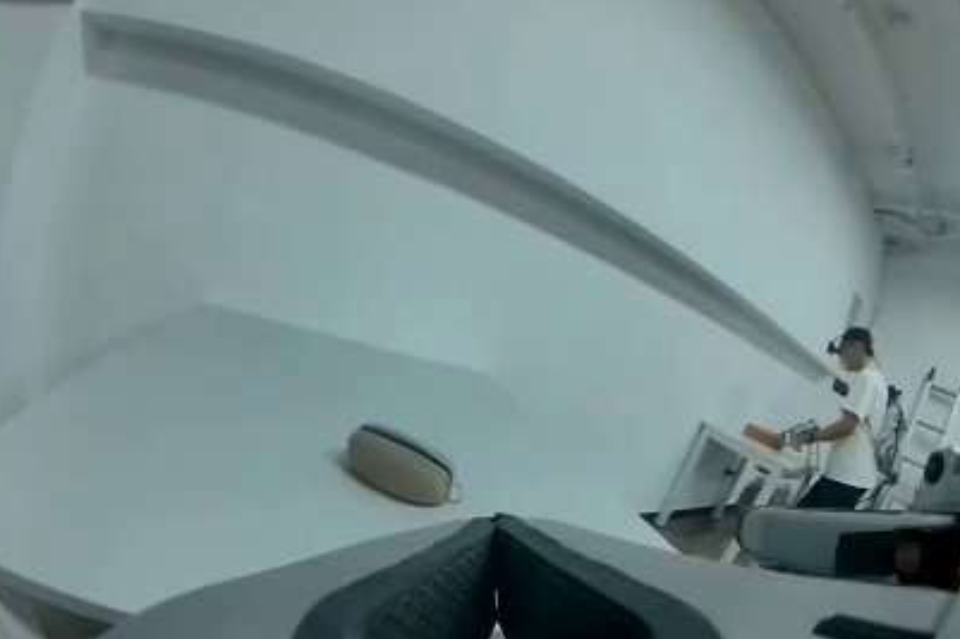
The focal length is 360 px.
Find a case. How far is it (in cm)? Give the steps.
Pixel: (400, 465)
Edges: (347, 441), (458, 497)
Apparent size = √((458 − 347)² + (497 − 441)²) = 124 px
Physical size ≈ 18.0 cm
Depth = focal length × physical size ÷ apparent size = 360 × 18.0 ÷ 124 = 52.3 cm
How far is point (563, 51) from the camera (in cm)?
105.4
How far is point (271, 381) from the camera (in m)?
0.693
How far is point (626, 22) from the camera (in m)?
1.101
